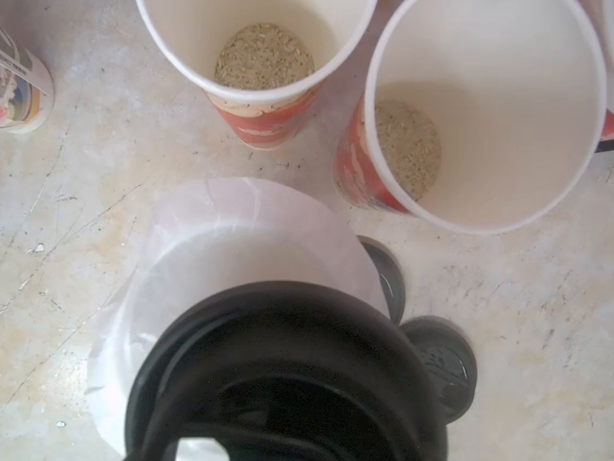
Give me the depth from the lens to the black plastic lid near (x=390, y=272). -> ~29.9 centimetres
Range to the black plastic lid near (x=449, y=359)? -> ~30.0 centimetres
